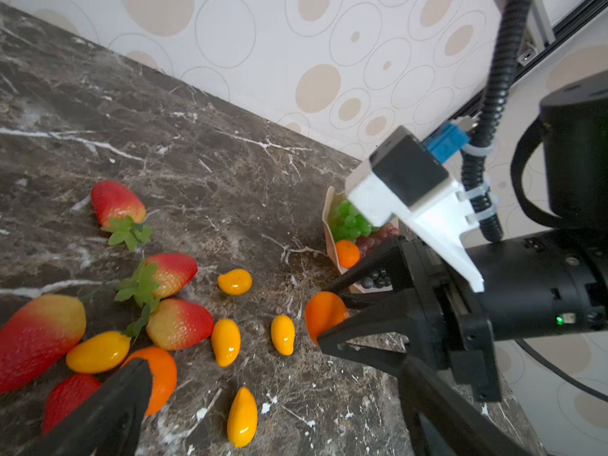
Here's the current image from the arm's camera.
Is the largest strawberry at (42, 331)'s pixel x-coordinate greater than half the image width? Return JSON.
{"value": "no"}

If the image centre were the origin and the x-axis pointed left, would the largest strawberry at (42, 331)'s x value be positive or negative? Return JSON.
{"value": "positive"}

